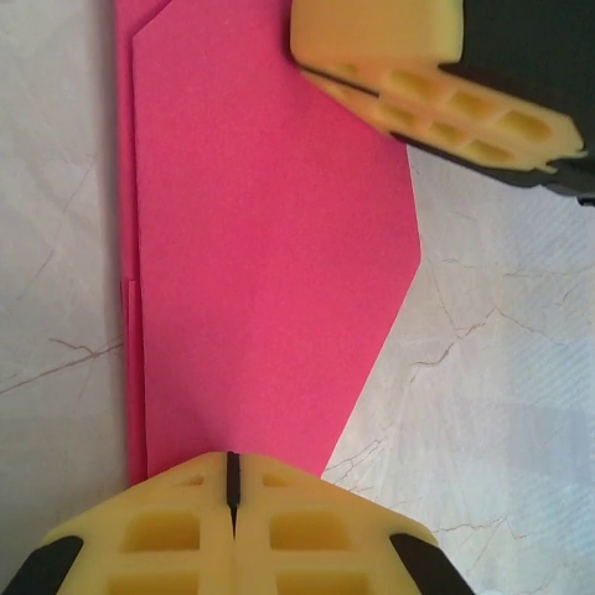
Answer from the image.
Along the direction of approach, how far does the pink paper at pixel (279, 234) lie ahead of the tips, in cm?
About 3.5 cm.

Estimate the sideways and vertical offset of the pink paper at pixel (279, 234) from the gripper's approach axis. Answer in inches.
Right by 0.4 in / up by 1.5 in.

